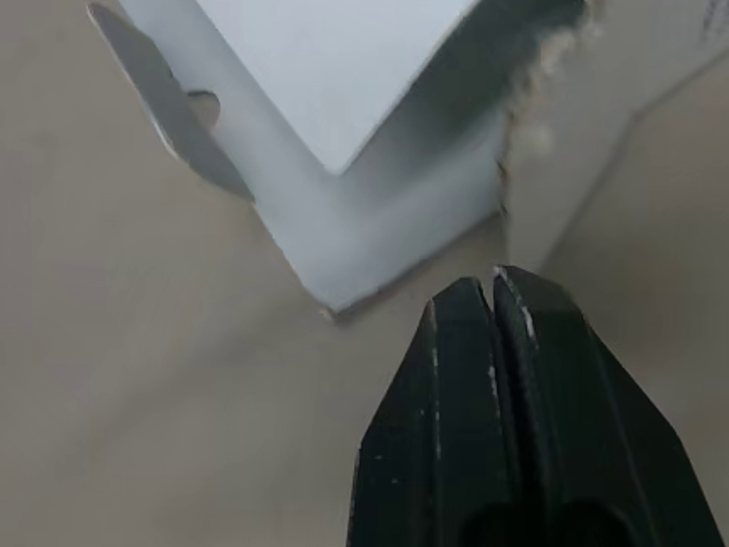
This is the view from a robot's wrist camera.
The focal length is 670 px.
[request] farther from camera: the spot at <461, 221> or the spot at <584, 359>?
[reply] The spot at <461, 221>
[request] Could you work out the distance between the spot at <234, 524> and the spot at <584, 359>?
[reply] 3.8 inches
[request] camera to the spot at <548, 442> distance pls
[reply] 2.4 inches
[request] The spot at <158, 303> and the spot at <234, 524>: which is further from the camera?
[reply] The spot at <158, 303>
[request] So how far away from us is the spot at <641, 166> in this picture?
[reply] 5.8 inches
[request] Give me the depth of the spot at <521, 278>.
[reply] 3.3 inches
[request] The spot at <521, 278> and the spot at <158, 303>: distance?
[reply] 4.2 inches
